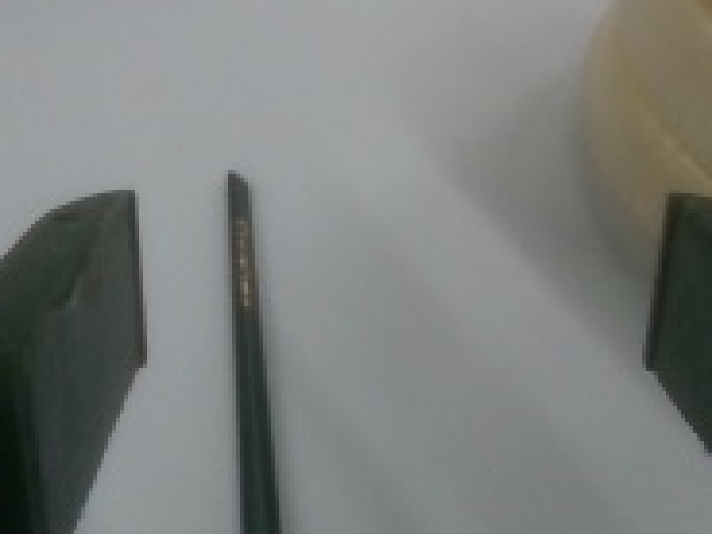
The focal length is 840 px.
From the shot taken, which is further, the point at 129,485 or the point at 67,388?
the point at 129,485

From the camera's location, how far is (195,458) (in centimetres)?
18.3

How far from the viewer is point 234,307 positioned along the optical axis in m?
0.194

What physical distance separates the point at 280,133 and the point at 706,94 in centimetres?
10.5

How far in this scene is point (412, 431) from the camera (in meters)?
0.187

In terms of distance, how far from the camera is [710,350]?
91 mm

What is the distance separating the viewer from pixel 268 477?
177mm

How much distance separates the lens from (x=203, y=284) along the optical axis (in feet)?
0.657

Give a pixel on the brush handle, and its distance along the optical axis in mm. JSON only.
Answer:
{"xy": [253, 423], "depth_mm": 182}

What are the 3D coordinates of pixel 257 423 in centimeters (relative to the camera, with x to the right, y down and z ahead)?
(-2.1, 3.3, 18.2)

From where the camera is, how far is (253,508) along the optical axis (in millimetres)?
174

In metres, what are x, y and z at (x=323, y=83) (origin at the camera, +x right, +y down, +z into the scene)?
(-0.009, -0.051, 0.228)

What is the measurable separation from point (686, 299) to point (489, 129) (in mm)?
135

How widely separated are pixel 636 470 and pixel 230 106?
0.133m

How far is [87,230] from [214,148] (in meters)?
0.133

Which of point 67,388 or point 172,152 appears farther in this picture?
point 172,152

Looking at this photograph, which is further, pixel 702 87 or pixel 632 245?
pixel 632 245

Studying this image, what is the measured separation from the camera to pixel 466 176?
21.7 centimetres
